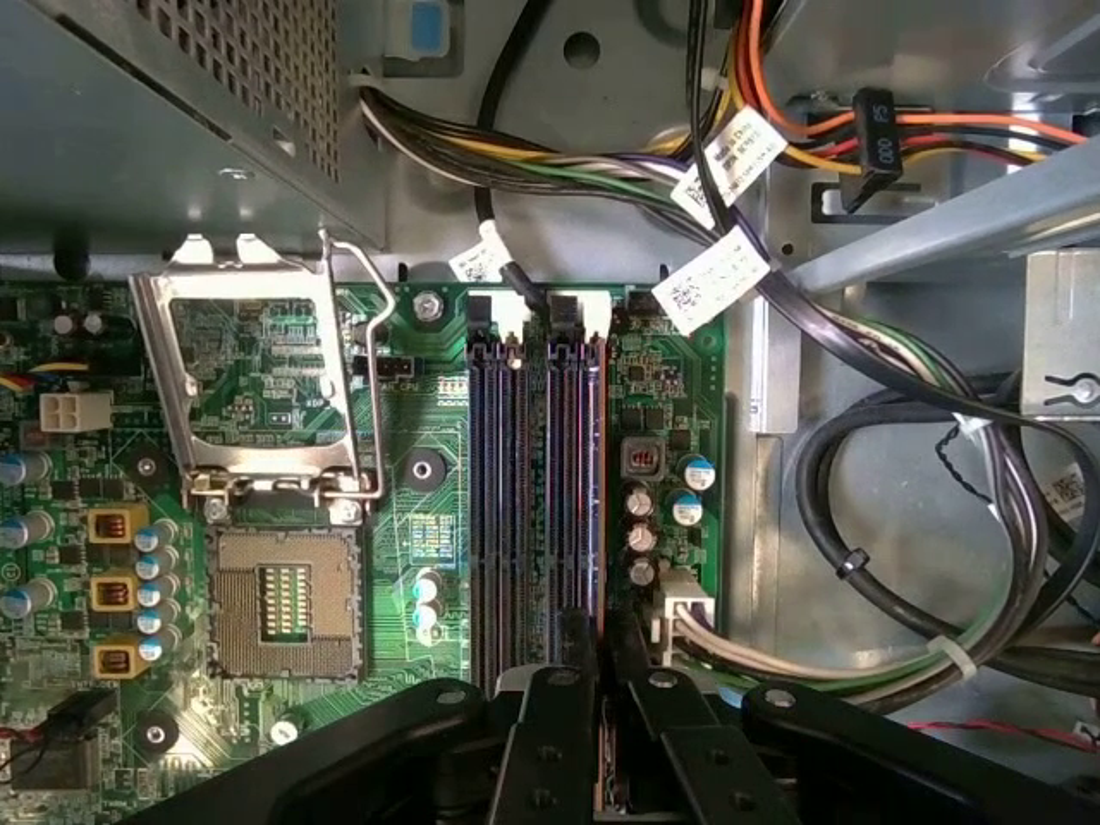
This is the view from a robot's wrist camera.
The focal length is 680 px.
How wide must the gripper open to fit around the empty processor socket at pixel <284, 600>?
0.040 m.
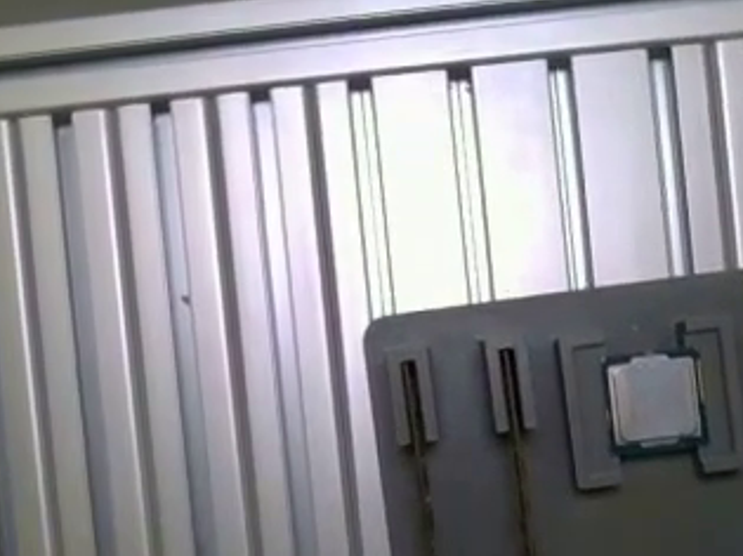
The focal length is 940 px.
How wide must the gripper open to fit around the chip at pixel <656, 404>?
0.033 m.
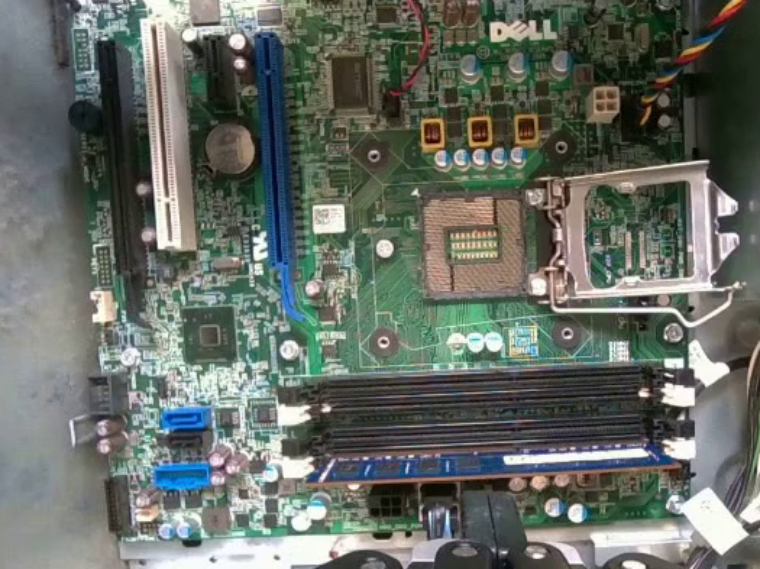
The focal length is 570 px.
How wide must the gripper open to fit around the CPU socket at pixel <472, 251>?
0.041 m.
